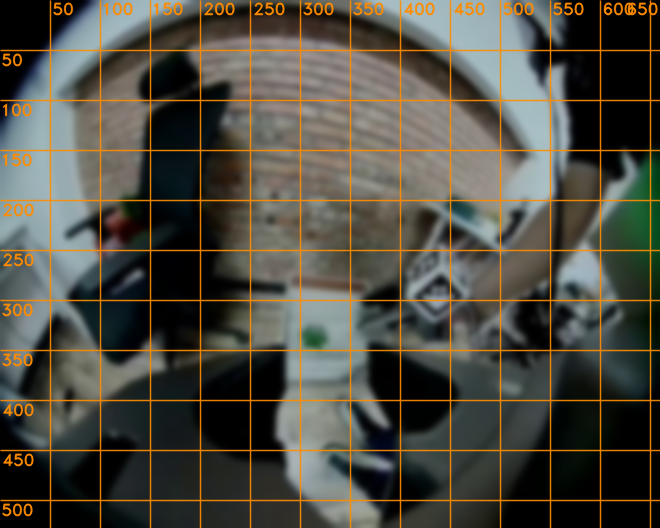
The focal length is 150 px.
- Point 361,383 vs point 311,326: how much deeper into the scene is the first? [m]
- 0.254 m
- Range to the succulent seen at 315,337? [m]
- 0.388 m
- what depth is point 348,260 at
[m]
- 0.913 m
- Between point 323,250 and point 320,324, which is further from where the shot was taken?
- point 323,250
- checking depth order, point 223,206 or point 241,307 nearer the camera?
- point 223,206
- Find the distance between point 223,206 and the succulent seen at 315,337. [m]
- 0.684 m
